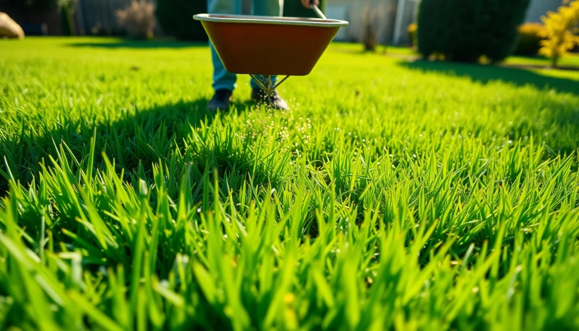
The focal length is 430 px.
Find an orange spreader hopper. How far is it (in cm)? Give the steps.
Location: (269, 44)
Edge pixels: (212, 42), (329, 44)
Span in pixels = √((329 − 212)² + (44 − 42)²) = 117 px
Real span ≈ 37.6 cm
Depth = focal length × real span ÷ span in pixels = 430 × 37.6 ÷ 117 = 138.2 cm
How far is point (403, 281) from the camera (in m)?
0.730
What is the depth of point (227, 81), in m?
1.907
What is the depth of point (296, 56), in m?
1.415
